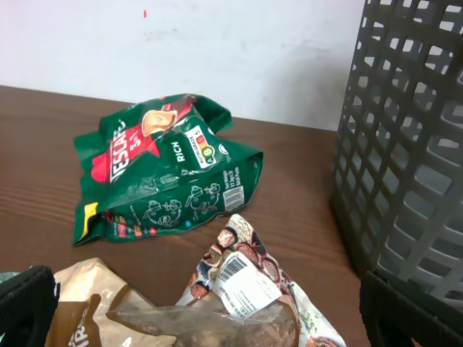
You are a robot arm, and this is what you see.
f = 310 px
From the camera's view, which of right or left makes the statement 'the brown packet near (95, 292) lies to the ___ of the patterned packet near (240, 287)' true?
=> left
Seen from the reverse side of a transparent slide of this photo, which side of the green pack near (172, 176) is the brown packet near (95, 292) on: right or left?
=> right
